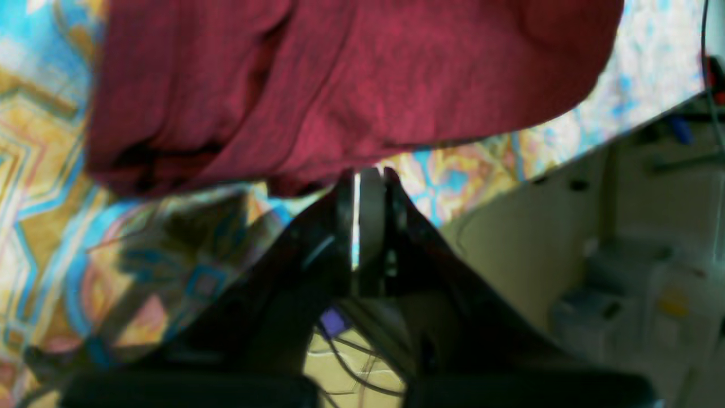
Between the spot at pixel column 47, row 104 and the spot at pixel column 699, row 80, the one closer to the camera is the spot at pixel column 47, row 104.
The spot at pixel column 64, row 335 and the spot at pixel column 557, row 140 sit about 30.6 centimeters from each other.
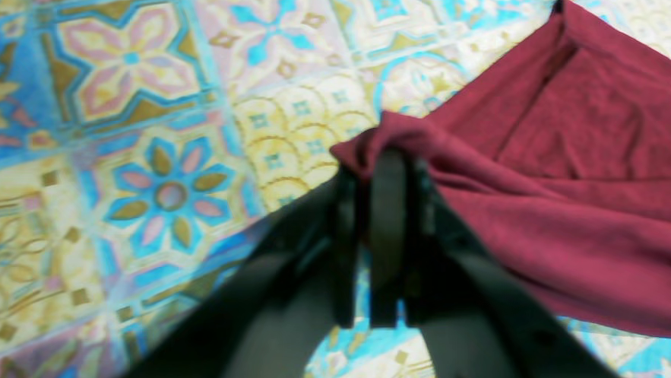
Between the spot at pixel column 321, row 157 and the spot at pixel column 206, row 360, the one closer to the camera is the spot at pixel column 206, row 360.
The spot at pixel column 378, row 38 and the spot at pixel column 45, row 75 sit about 21.2 centimeters from each other.
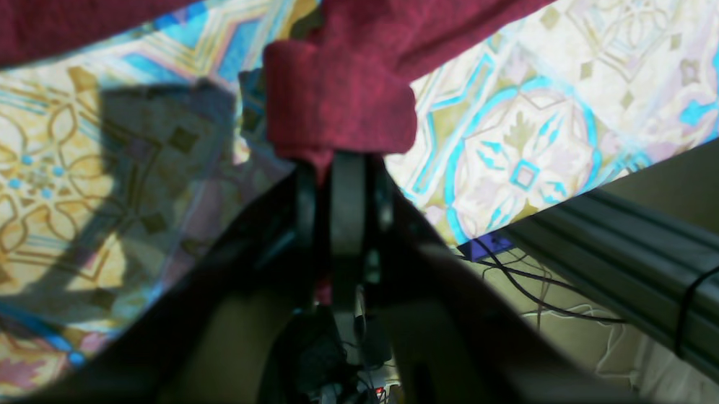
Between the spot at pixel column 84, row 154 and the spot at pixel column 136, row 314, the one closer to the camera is the spot at pixel column 84, row 154.
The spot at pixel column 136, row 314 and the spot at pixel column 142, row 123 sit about 7.4 centimeters from each other.
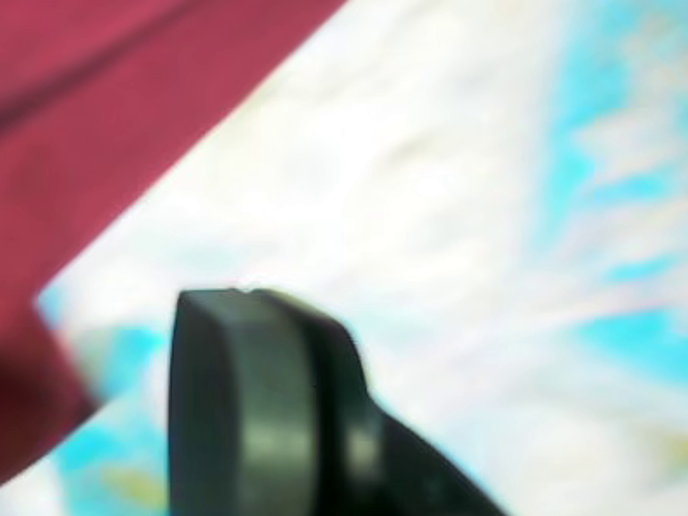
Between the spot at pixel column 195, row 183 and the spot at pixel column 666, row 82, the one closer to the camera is the spot at pixel column 195, row 183.
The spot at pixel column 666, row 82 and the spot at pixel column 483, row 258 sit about 5.4 centimeters from each other.
